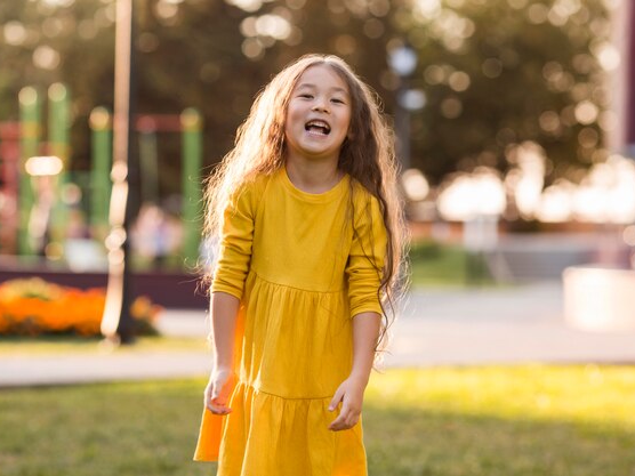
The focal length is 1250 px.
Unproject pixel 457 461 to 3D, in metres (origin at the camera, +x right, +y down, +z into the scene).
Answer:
(0.72, 1.15, 6.40)

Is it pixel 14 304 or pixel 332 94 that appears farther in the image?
pixel 14 304

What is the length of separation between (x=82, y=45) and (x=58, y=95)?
14379 mm

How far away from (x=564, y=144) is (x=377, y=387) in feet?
141

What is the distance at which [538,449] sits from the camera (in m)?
6.86

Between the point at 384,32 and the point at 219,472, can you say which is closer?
the point at 219,472

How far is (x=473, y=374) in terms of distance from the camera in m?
10.1

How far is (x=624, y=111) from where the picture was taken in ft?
79.1

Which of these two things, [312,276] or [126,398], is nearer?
[312,276]

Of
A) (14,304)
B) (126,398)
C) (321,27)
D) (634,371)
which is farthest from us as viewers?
(321,27)

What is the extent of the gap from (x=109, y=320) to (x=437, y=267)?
23159mm

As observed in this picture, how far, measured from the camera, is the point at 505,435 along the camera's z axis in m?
7.30

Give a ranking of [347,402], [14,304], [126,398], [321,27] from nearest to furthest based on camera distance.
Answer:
[347,402] < [126,398] < [14,304] < [321,27]

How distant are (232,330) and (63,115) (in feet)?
60.5

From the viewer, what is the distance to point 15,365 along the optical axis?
398 inches

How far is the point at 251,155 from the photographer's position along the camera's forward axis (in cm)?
385

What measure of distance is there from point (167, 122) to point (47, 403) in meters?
31.2

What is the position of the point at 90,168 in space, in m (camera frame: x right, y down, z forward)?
(-7.66, -2.35, 42.02)

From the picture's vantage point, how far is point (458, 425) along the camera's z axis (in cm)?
764

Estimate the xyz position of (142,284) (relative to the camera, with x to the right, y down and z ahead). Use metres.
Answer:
(-2.68, 0.72, 19.04)

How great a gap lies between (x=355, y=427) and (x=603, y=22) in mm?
48634

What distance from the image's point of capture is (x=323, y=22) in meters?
40.2

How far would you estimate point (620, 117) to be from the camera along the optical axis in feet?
79.6
